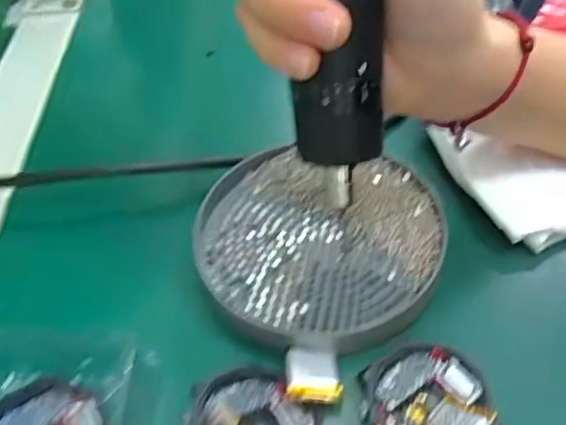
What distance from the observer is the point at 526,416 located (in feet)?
1.034

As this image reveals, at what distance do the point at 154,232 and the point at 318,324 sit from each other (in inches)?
5.00

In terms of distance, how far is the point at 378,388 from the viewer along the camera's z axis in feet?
0.771

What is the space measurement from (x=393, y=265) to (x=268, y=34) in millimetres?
122

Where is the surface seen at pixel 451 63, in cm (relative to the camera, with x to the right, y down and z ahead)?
(6.0, -5.3, 21.3)

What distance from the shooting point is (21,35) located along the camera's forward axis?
45.3 centimetres

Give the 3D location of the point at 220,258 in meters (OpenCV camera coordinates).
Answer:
(-0.029, 0.022, 0.283)

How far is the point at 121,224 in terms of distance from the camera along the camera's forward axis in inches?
13.20

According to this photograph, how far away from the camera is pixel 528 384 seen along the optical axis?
1.046 feet

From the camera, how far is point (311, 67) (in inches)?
7.75

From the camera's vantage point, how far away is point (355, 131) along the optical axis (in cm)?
21.1

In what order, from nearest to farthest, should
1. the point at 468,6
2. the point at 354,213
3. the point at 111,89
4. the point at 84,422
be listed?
the point at 468,6 < the point at 84,422 < the point at 354,213 < the point at 111,89

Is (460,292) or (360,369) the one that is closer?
(360,369)

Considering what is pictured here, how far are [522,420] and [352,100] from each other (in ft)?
0.709

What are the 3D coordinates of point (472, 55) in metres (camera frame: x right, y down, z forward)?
(0.068, -0.057, 0.214)

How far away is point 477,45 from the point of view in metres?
0.212

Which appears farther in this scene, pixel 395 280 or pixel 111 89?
pixel 111 89

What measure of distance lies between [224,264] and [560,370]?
0.193 meters

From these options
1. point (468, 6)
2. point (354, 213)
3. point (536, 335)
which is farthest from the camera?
point (536, 335)

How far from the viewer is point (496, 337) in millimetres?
326

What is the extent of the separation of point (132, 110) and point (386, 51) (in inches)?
15.52

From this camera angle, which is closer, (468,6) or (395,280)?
(468,6)

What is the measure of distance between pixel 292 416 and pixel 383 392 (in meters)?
0.037
